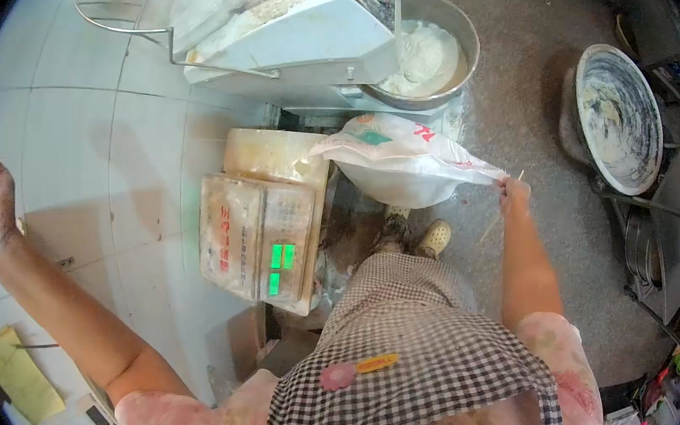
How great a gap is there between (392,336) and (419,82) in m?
0.749

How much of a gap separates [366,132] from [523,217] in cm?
47.7

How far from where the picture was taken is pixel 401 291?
1.949ft

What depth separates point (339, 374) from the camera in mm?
211

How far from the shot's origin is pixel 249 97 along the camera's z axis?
84.9 centimetres

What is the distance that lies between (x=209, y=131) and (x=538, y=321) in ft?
3.029

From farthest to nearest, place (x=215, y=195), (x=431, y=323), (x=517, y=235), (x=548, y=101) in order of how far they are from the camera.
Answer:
(x=548, y=101) → (x=215, y=195) → (x=517, y=235) → (x=431, y=323)

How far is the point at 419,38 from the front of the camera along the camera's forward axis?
693 mm

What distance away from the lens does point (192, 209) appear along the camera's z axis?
74.2 cm

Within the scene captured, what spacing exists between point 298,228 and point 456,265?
0.852 meters

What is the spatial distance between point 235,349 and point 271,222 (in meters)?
0.731

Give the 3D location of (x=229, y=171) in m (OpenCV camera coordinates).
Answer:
(-0.352, -0.130, 0.763)

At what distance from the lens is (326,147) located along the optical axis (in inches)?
21.87

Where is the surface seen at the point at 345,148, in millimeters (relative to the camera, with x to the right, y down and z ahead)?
(13, -139, 552)

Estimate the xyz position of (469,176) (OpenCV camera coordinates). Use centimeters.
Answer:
(29.0, -8.3, 52.4)

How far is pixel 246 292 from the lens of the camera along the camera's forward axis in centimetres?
64.7

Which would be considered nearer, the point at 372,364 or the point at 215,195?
the point at 372,364

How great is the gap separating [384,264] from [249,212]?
0.389m

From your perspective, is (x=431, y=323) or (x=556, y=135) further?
(x=556, y=135)

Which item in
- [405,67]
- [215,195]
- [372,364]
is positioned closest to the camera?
[372,364]

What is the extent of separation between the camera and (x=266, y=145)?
0.710 meters

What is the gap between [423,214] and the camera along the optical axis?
1148 millimetres
